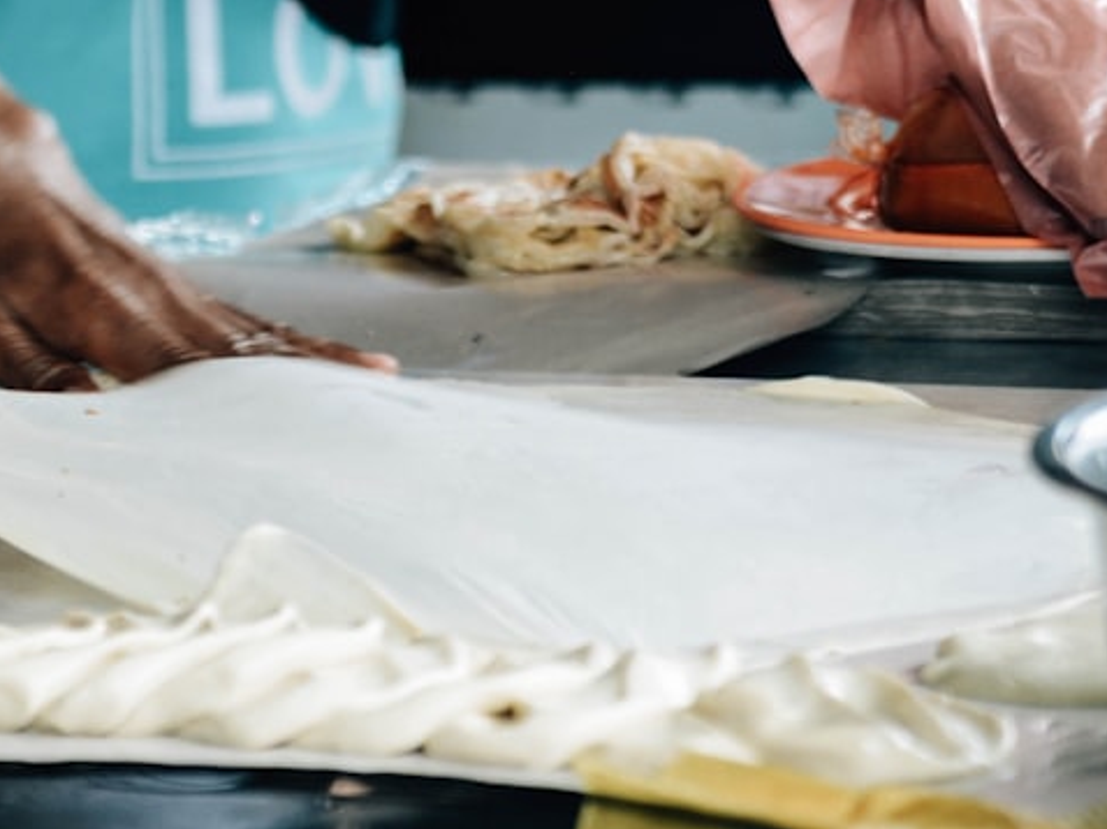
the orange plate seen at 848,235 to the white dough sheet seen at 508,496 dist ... 0.4m
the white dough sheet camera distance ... 1.3m
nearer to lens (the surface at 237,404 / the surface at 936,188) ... the surface at 237,404
